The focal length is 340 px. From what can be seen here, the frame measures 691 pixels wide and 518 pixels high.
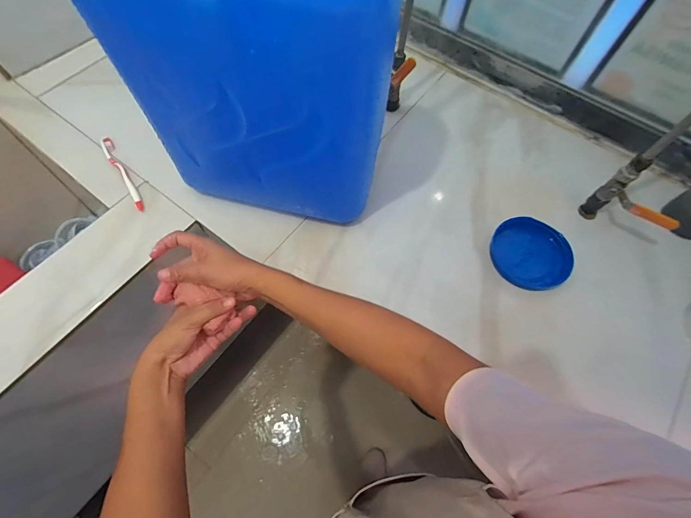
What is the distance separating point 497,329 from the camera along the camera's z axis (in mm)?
525

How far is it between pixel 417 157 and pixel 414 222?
0.149 meters

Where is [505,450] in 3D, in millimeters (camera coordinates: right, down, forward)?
(114, 137, 246)

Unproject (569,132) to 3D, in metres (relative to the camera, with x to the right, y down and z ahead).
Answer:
(0.450, -0.254, 0.691)

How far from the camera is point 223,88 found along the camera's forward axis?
0.360 m

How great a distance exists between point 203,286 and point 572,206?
0.630 meters

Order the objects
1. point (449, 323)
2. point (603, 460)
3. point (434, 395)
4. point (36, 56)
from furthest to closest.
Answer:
point (36, 56) → point (449, 323) → point (434, 395) → point (603, 460)

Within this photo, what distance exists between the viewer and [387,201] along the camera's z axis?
0.617m

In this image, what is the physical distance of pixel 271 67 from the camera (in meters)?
0.330

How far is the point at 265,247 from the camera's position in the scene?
22.29 inches

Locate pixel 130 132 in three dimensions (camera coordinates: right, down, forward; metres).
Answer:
(-0.423, -0.250, 0.678)

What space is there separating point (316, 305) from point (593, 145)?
665 millimetres

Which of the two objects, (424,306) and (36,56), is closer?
(424,306)

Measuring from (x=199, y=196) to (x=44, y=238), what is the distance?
2.033 ft

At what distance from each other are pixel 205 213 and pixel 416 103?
1.562 ft

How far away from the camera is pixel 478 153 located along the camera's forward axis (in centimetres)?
65.2

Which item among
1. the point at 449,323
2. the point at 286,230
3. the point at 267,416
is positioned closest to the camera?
the point at 449,323

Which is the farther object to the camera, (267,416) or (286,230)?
(267,416)

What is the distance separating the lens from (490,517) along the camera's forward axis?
25.9 cm

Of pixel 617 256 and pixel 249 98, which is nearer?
pixel 249 98

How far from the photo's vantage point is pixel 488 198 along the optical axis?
0.610 m

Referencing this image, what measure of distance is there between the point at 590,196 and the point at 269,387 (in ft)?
3.837

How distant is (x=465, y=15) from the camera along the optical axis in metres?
0.679
